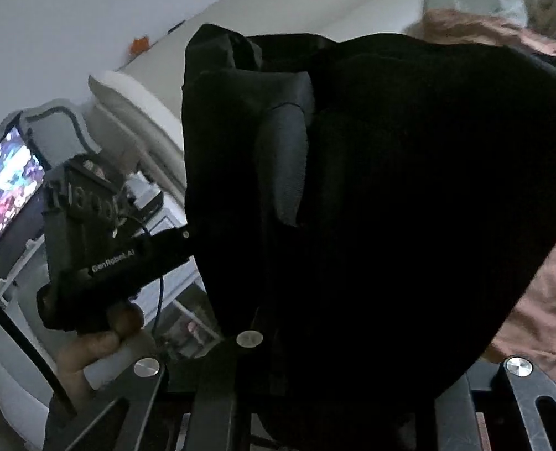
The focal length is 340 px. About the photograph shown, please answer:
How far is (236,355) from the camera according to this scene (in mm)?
91

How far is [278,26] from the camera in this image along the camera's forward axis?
0.999 meters

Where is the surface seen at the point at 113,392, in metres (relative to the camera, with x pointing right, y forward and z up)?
(-0.042, 0.074, -0.042)

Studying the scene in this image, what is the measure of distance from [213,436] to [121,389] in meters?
0.029

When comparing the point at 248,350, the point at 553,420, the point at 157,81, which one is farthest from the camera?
the point at 157,81

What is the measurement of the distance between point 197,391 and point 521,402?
74 millimetres

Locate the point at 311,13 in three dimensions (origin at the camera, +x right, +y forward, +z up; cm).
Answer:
(9.4, 102.6, 71.2)

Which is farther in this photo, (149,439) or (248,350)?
(248,350)

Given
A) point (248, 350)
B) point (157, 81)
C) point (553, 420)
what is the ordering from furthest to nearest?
point (157, 81) → point (248, 350) → point (553, 420)

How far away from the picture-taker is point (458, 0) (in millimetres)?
824

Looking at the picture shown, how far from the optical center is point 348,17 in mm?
1056

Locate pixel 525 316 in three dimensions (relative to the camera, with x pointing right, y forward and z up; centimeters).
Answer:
(27.6, 32.0, -11.4)

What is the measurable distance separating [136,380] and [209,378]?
0.064 feet

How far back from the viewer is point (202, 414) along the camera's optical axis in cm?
6.9

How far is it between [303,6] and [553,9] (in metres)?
0.796

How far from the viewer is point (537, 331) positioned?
0.295 metres

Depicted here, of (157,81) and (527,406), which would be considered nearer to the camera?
(527,406)

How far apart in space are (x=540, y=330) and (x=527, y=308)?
3.9 centimetres

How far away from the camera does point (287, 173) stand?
98 millimetres

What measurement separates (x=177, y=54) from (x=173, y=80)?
0.084 metres

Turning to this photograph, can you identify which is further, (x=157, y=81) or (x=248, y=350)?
(x=157, y=81)

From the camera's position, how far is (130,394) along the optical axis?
0.074 meters

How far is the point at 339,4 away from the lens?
1049 millimetres
